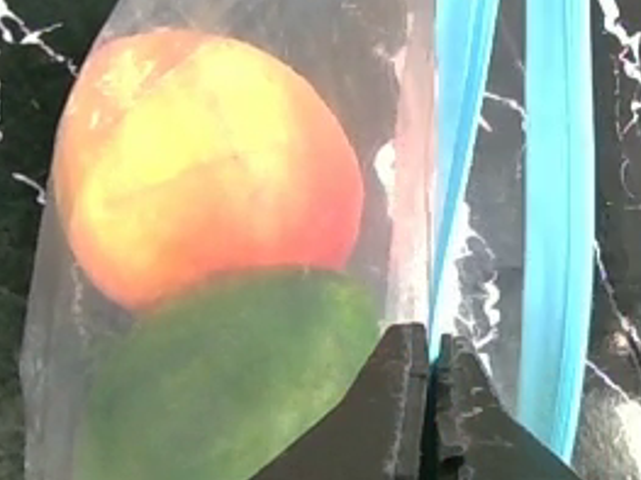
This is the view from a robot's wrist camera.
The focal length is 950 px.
Given the surface at column 371, row 383 and the surface at column 52, row 459, the farther one from the lens is the surface at column 52, row 459.
Along the camera's viewing axis, the surface at column 630, row 249 is 31.9 cm out.
The surface at column 630, row 1 lies at roughly 33.2 cm from the camera.
In camera coordinates, the surface at column 639, row 417 has a depth of 31.1 cm.
The depth of the surface at column 430, row 415 is 11.0 cm.
The direct distance between the surface at column 639, row 417 and the surface at column 352, row 403 works out to 23.0 cm.
Measured point to point, the surface at column 430, row 415 and the surface at column 52, row 459 are 18.0 cm apart.
The distance separating the surface at column 371, row 383 and the surface at column 630, row 1 is roughly 26.0 cm.
